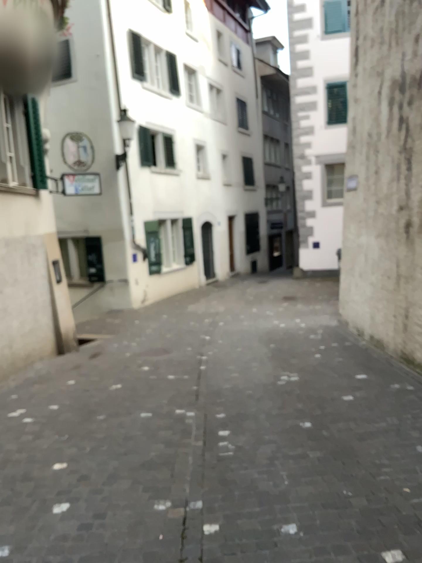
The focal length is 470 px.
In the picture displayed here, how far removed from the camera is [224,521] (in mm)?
2576

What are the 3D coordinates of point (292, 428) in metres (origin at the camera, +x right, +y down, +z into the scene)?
(0.68, 1.26, 3.89)

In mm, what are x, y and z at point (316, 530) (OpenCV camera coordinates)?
(541, 1294, 2406)

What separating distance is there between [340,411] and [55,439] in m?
2.48

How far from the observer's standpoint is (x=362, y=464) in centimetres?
313

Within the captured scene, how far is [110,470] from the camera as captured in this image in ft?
10.9

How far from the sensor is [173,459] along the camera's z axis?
346 cm

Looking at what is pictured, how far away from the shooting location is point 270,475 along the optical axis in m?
3.09

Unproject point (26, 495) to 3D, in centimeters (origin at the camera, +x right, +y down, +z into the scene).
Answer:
(-116, 139, 299)

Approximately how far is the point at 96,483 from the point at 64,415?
163 centimetres

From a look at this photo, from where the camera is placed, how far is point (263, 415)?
14.0 feet

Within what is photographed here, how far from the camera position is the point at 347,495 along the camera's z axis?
2.74 m

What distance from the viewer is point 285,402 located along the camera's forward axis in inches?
181

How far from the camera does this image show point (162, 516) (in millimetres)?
2672
